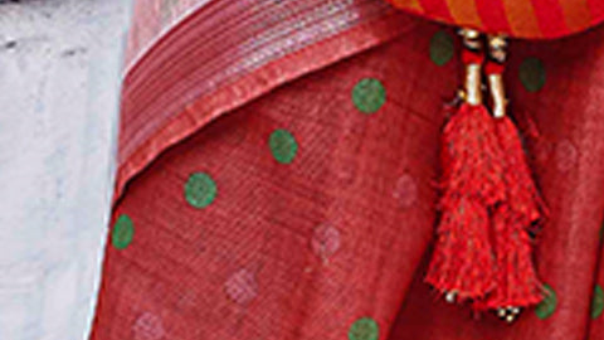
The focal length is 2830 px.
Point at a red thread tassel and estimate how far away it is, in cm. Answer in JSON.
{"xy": [468, 205], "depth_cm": 139.3}
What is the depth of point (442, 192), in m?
1.419
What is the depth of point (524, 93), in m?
1.432
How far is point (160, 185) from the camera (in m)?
1.417
